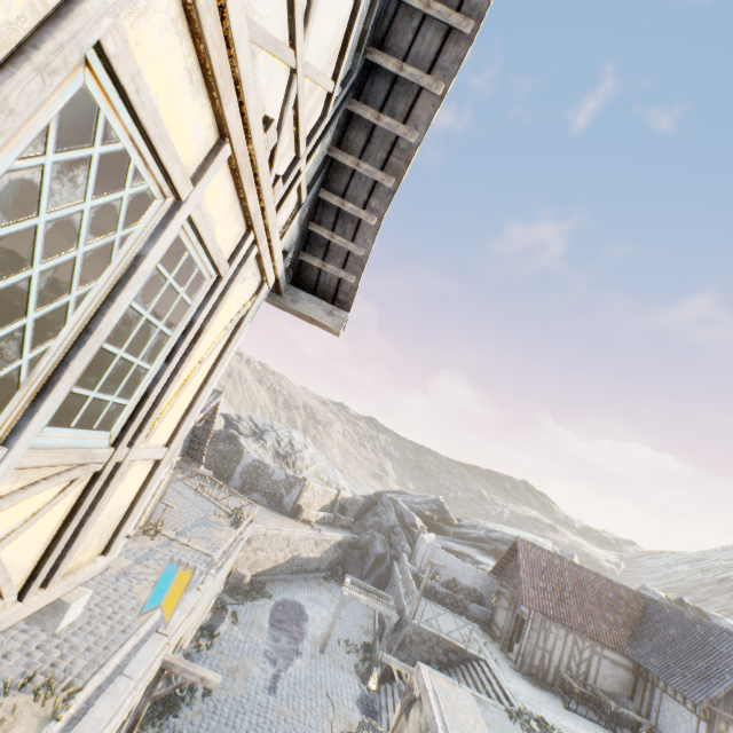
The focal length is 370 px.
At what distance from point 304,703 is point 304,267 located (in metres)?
17.6

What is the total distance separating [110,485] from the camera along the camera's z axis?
8.16 ft

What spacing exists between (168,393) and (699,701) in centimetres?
2262

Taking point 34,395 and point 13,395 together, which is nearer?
point 13,395

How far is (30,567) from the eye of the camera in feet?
6.96

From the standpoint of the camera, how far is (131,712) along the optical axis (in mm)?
7891

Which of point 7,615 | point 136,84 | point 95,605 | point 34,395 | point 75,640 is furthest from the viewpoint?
point 95,605

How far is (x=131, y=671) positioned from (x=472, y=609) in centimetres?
2269

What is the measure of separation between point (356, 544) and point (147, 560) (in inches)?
955

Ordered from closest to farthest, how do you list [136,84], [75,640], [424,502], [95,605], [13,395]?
[136,84] → [13,395] → [75,640] → [95,605] → [424,502]

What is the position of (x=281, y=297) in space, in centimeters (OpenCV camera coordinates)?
(-99, -80, 425)

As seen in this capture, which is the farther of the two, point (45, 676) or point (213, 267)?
point (45, 676)

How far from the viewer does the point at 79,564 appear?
270cm

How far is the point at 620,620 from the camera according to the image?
19875 mm

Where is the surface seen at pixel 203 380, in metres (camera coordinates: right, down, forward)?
(-1.51, 0.13, 3.38)

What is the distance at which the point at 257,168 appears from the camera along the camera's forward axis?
2.31m

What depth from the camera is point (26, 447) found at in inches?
62.9

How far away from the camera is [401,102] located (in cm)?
345

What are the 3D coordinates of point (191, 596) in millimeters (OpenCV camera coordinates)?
(-5346, 7029, 11219)

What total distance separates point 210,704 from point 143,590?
5.21m

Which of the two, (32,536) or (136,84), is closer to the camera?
(136,84)

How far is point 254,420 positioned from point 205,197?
4274 centimetres

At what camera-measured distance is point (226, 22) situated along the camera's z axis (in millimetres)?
1515
